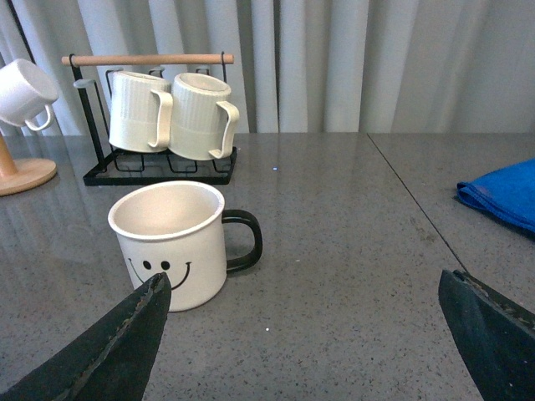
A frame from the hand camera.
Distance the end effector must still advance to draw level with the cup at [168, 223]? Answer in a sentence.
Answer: Ignoring sideways offset, the cup at [168, 223] is ahead of the fingertips along the gripper's pointing direction by 19.8 centimeters.
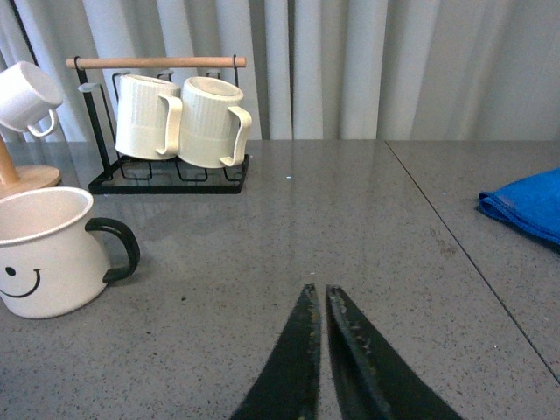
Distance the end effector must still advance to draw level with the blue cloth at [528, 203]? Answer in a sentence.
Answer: Ignoring sideways offset, the blue cloth at [528, 203] is ahead of the fingertips along the gripper's pointing direction by 29.9 centimeters.
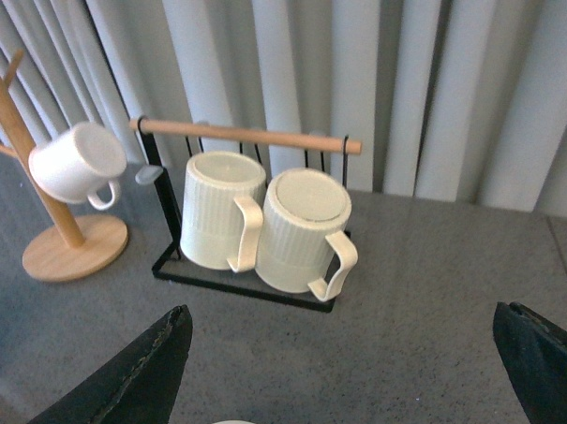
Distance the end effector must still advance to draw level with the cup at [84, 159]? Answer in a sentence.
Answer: Ignoring sideways offset, the cup at [84, 159] is ahead of the fingertips along the gripper's pointing direction by 29.7 centimeters.
